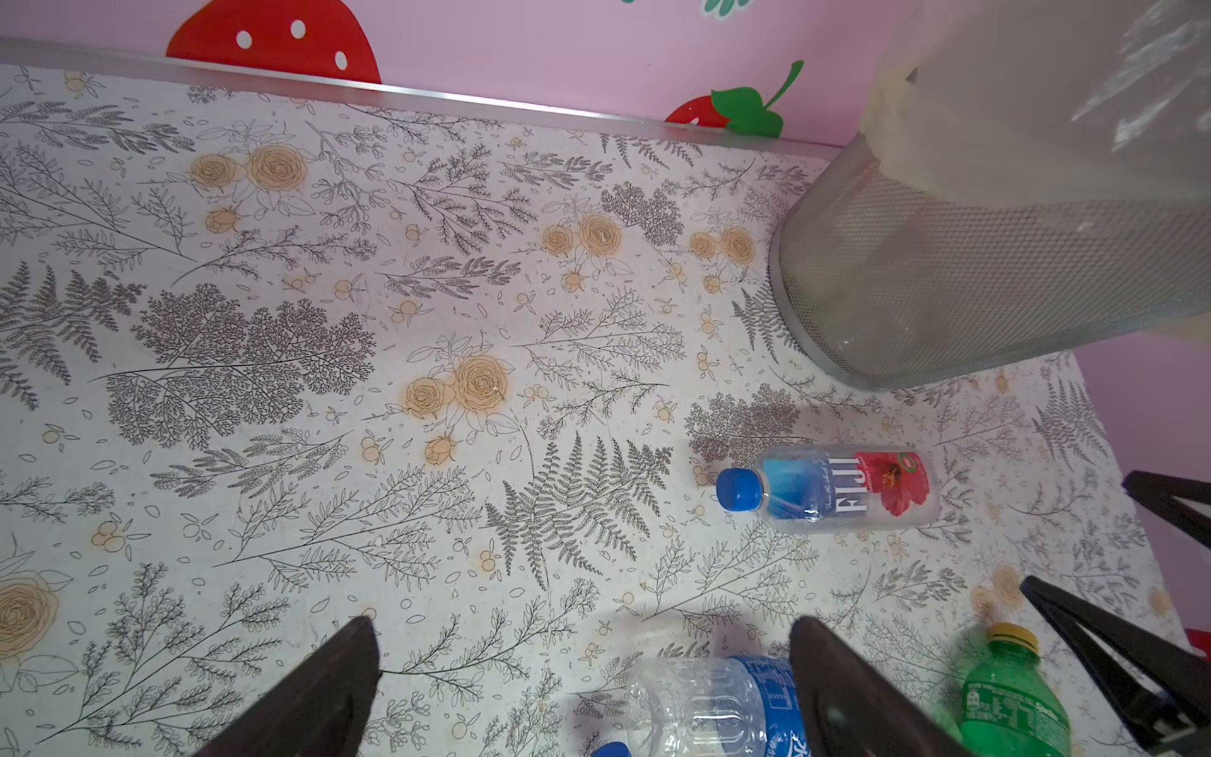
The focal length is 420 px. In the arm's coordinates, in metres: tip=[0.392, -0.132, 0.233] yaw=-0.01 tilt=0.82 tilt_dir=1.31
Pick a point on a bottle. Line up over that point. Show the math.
Bottle: pixel (809, 487)
Spot straight below the gripper: (511, 569)
Offset right in the image ≈ 0.205 m
Offset up in the image ≈ 0.050 m
Image right, in the arm's axes = (cos(yaw), sin(yaw)) = (cos(-0.01), sin(-0.01)) = (1.000, -0.010)
Image up, in the arm's axes = (-sin(yaw), cos(yaw)) = (0.010, 1.000)
Move = offset right · image right + offset up · image up = 0.205 · (1.000, -0.010) + 0.050 · (0.010, 1.000) = (0.205, 0.048) m
Target = tip + move = (0.392, -0.132) + (0.205, 0.048) = (0.597, -0.084) m
Distance to move = √(0.205² + 0.048²) = 0.211 m
Already lined up (within 0.02 m)? 0.211 ≥ 0.02, so no
